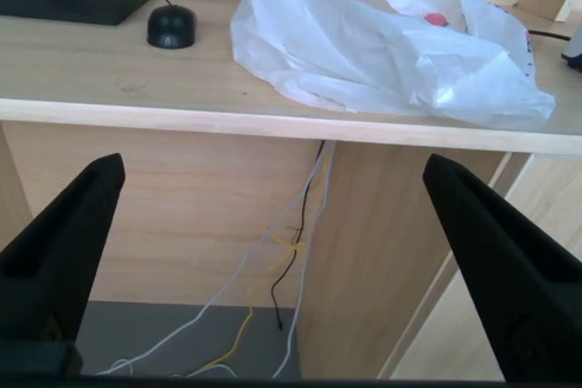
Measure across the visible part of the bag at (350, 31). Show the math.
Actual span ≈ 27.7 cm
Endpoints: (233, 19), (530, 51)
Apparent span = √((530 - 233)² + (51 - 19)²) = 299 px
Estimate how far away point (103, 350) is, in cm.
106.5
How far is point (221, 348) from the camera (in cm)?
107.4
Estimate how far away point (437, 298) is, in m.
0.441
